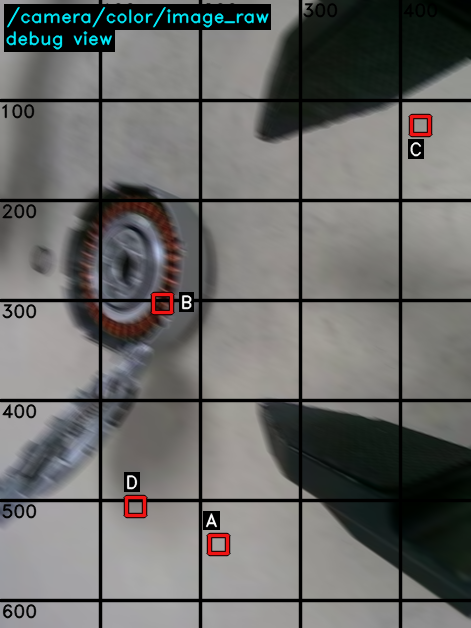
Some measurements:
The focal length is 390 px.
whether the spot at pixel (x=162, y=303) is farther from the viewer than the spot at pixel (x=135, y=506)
No
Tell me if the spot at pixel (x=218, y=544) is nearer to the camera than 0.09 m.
No
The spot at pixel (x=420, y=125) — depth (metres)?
0.105
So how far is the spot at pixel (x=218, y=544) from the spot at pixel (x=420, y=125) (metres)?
0.165
